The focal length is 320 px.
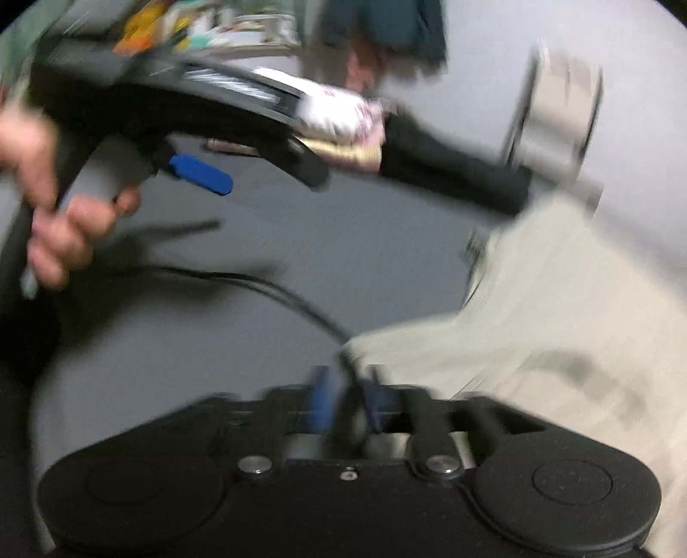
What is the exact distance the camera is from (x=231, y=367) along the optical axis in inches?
6.94

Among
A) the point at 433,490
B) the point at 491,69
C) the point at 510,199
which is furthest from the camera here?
the point at 491,69

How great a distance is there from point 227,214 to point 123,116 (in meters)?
0.18

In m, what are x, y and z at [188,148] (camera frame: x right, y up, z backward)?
(-0.250, 0.229, -0.411)

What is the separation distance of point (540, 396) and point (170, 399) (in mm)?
234

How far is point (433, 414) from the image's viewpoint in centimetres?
7.9

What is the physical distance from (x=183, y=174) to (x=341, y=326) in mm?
161

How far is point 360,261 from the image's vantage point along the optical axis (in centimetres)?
26.1

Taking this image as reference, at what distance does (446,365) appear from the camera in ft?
0.60

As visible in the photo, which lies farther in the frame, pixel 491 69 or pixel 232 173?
pixel 491 69

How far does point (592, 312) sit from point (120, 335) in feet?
1.31

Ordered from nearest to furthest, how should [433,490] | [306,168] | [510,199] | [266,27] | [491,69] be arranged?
1. [433,490]
2. [306,168]
3. [510,199]
4. [266,27]
5. [491,69]

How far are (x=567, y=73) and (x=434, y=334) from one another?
1.62 meters

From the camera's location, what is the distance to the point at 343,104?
0.36 metres

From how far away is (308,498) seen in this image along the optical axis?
0.162ft

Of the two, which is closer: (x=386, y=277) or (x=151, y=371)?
(x=151, y=371)

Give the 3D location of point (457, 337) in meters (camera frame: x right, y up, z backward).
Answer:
(0.071, -0.028, -0.203)

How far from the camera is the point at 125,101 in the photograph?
0.310 feet

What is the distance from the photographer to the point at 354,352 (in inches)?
6.87

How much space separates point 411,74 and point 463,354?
5.428ft

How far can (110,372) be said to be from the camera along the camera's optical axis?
15.6cm

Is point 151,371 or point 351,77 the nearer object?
point 151,371

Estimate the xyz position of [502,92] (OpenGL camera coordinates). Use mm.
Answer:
(754, 1009, -1210)
